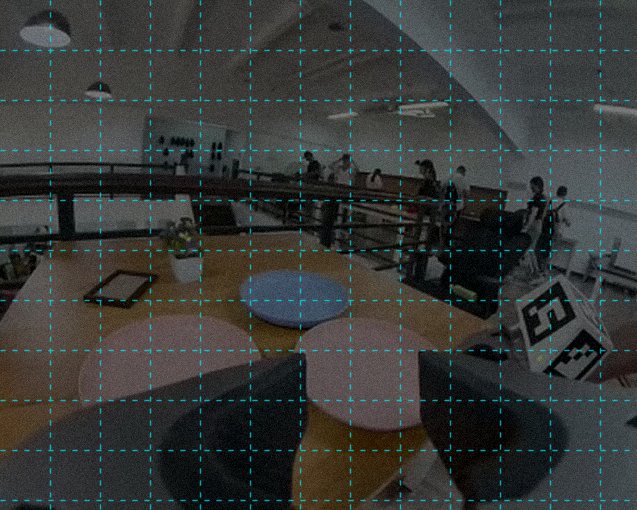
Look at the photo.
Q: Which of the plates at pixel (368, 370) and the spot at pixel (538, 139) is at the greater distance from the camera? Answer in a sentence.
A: Seen from the camera, of the plates at pixel (368, 370) and the spot at pixel (538, 139) the further one is the spot at pixel (538, 139).
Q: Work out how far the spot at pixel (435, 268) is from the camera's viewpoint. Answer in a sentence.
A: The camera sees the spot at pixel (435, 268) at a depth of 2.51 m.
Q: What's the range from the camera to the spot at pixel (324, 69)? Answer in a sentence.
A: Along the camera's viewing axis, the spot at pixel (324, 69) is 4.32 m out.
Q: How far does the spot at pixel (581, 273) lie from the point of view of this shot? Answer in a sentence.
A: The camera sees the spot at pixel (581, 273) at a depth of 3.33 m.
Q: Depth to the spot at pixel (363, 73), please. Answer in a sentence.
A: From the lens, the spot at pixel (363, 73) is about 4.26 m away.
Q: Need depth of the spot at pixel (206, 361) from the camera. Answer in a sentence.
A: In this image, the depth of the spot at pixel (206, 361) is roughly 0.37 m.
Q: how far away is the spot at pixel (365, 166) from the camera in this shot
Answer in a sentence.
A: In this image, the depth of the spot at pixel (365, 166) is roughly 5.87 m.
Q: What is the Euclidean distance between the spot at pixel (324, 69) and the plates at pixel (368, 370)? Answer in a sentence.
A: Measured point to point, the spot at pixel (324, 69) and the plates at pixel (368, 370) are 5.52 m apart.
